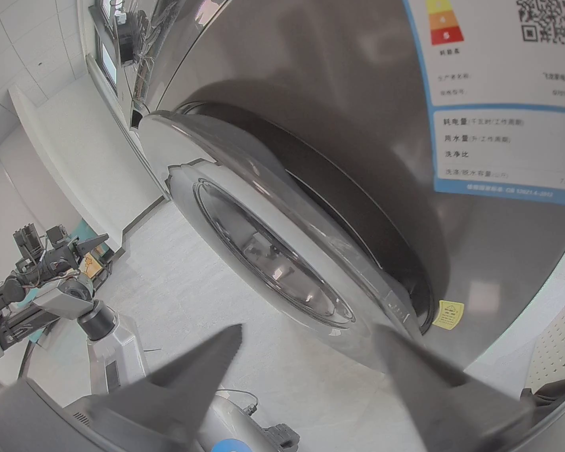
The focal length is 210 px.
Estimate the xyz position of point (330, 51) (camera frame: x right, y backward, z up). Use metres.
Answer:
(0.016, -0.061, 0.065)

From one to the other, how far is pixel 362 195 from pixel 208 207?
11.46 inches

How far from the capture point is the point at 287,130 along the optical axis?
0.11 m

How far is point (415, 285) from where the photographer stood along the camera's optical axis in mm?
128

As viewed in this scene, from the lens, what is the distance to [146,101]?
0.690 feet

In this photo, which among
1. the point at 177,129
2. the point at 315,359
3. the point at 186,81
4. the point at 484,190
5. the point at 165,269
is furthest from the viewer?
the point at 165,269

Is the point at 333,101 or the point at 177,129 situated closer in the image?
the point at 333,101

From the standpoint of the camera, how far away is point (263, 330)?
742 mm

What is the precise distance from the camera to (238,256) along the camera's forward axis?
0.44 meters

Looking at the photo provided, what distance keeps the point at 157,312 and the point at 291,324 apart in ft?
3.09

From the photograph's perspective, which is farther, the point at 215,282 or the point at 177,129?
the point at 215,282

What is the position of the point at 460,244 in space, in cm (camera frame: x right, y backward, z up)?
(8.8, -8.1, -1.0)

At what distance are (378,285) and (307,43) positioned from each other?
106 millimetres

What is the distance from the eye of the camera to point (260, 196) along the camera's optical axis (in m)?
0.09

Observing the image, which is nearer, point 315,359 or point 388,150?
point 388,150

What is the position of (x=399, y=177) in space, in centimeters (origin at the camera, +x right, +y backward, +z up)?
(5.2, -8.1, 2.2)

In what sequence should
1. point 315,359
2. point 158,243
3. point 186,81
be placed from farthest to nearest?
point 158,243, point 315,359, point 186,81

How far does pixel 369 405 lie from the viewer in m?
0.40

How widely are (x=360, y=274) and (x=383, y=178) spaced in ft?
0.15

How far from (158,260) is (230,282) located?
105.8 centimetres

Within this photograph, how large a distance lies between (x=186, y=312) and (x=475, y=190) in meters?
1.23

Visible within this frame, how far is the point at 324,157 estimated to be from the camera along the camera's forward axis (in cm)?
10.4

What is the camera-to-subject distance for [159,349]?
2.921ft
